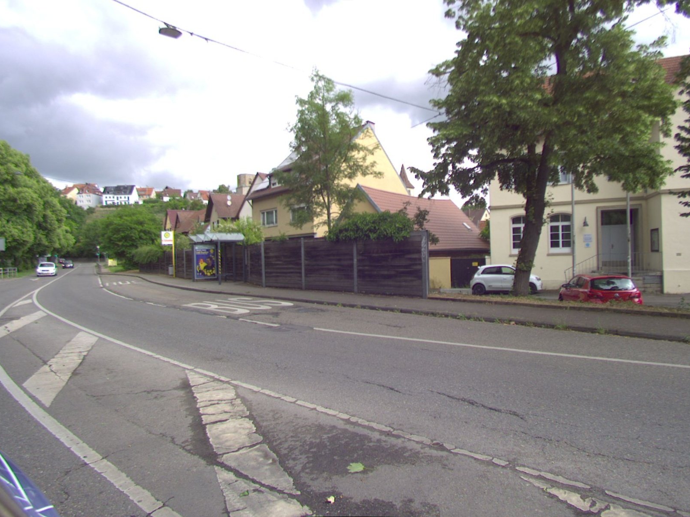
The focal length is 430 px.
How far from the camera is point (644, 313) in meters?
9.12

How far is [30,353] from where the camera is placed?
24.0 feet

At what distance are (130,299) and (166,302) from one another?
11.6ft

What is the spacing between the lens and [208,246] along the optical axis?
87.3 ft

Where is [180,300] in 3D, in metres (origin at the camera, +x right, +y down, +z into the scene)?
(-6.51, 1.61, 17.17)

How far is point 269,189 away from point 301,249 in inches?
830

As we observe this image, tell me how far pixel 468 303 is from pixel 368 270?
4108 millimetres

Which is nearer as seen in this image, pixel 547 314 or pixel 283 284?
pixel 547 314

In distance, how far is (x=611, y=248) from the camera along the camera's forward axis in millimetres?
23139

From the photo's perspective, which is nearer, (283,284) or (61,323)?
(61,323)

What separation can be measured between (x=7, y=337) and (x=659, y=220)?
80.8ft

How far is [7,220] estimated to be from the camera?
161 feet

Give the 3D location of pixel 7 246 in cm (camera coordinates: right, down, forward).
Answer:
(-3724, -128, 4790)

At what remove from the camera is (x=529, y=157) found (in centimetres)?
1443

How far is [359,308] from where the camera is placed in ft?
40.7

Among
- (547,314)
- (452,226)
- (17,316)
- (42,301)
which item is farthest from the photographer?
(452,226)

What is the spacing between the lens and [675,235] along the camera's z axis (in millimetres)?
19253

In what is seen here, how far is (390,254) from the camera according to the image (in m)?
14.2

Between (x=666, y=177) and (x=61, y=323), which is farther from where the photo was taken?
(x=666, y=177)

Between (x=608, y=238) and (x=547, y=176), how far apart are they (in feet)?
42.9

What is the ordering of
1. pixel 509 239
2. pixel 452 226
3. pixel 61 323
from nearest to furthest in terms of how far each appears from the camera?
pixel 61 323, pixel 509 239, pixel 452 226

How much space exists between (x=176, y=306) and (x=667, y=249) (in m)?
21.1

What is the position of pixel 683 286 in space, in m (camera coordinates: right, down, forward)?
(15.22, 1.22, 19.12)
